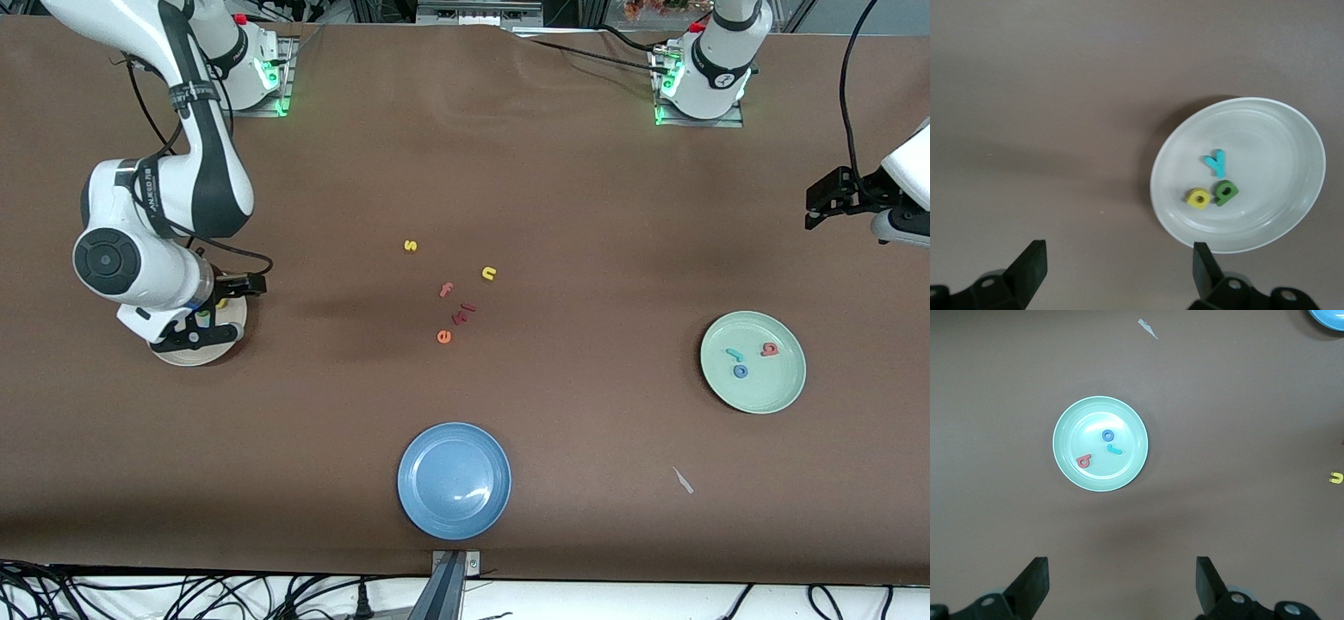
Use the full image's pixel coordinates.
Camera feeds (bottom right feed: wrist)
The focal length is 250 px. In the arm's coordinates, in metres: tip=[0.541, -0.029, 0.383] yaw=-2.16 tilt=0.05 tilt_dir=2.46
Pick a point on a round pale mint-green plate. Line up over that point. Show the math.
Round pale mint-green plate: pixel (1070, 420)
Where the gripper would land: (1135, 472)
Error right in the image: about -0.134 m
Error up in the image: about 0.112 m
Image right, in the arm's axes = (cos(yaw), sin(yaw)) = (cos(-2.16), sin(-2.16)) = (-0.556, -0.831)
Image up, in the arm's axes = (-sin(yaw), cos(yaw)) = (0.831, -0.556)
Move = error right * image right + error up * image up = -0.134 * (-0.556, -0.831) + 0.112 * (0.831, -0.556) = (0.168, 0.049) m
Target = tip + move = (0.541, -0.029) + (0.168, 0.049) = (0.709, 0.020) m
Distance to move = sqrt(0.168^2 + 0.049^2) = 0.175 m
Lined up already (within 0.02 m)? 0.175 >= 0.02, so no
